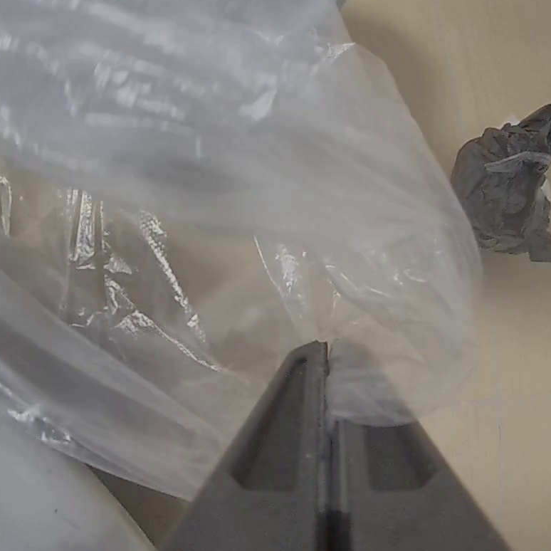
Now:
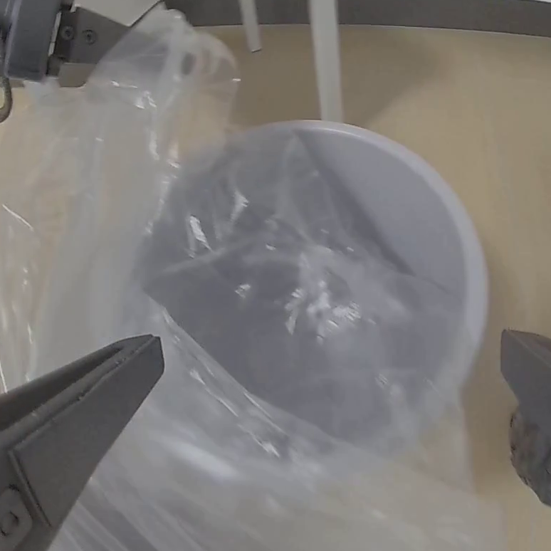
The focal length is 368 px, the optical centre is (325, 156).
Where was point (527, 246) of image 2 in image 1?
[454, 36]
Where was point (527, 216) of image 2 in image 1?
[452, 11]
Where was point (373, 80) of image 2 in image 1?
out of view
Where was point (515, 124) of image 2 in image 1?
out of view
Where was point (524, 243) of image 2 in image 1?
[450, 34]
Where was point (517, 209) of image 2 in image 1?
[441, 5]
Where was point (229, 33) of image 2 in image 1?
out of view
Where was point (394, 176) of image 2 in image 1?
out of view
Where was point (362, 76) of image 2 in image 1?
out of view
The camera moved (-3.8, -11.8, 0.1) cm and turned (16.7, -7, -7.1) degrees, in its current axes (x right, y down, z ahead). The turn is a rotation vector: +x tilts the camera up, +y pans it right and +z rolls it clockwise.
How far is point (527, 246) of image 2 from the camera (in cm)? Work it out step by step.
Match in image 1: (454, 36)
Lens distortion: too large to triangulate
Depth ≈ 44.6 cm
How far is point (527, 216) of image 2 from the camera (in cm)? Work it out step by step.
Match in image 1: (452, 11)
Lens distortion: too large to triangulate
Depth ≈ 47.7 cm
